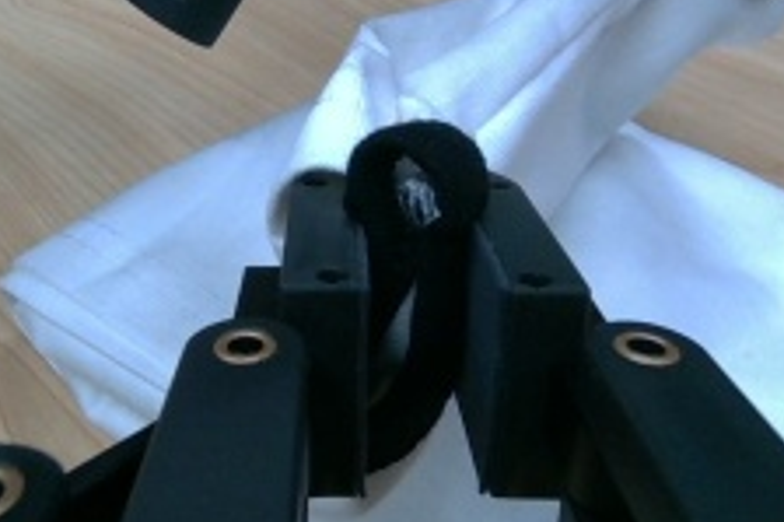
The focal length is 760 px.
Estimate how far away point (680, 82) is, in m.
0.29
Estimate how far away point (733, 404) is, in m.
0.06
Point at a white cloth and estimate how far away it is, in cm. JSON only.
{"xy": [533, 61], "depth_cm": 13.7}
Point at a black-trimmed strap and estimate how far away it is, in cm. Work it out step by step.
Location: (418, 173)
Edges: (418, 124), (418, 439)
Size in the image = 439 - 124 = 315 px
True size ≈ 3.7 cm
Depth = focal length · true size / size in the image = 760 · 3.7 / 315 = 8.9 cm
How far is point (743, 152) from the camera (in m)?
0.26
